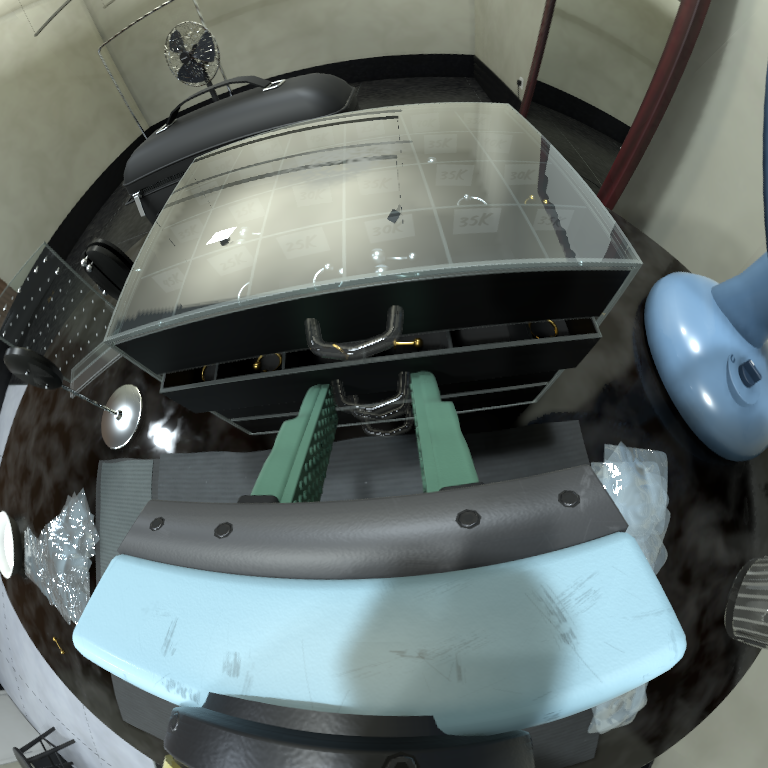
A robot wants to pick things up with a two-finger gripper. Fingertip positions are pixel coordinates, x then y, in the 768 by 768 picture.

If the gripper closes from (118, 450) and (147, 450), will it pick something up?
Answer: No

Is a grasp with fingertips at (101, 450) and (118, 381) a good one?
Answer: Yes

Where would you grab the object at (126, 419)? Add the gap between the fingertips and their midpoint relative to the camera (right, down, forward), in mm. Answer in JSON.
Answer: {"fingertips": [[80, 410], [89, 385]], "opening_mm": 26, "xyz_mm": [-286, 13, 222]}

